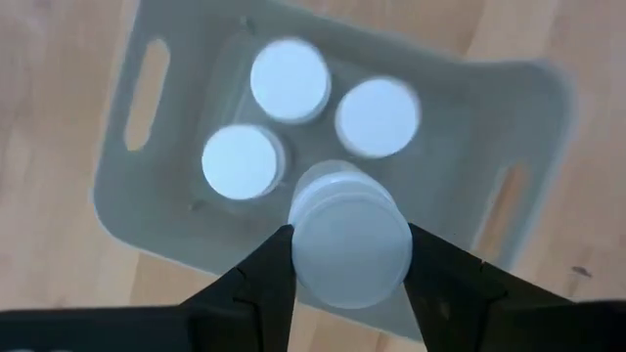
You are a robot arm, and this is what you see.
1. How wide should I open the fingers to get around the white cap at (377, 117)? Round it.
0.04 m
